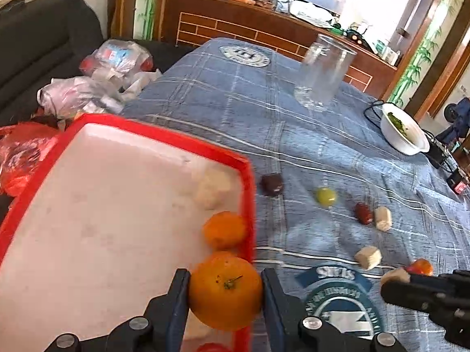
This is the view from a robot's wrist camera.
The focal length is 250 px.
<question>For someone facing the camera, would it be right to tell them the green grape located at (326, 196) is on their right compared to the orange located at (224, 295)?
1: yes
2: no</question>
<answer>2</answer>
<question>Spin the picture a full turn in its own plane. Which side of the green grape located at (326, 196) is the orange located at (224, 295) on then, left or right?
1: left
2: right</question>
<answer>1</answer>
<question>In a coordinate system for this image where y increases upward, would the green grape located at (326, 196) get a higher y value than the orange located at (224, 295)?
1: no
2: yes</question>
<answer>2</answer>
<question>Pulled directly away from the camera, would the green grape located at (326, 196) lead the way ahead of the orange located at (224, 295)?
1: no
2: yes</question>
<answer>2</answer>
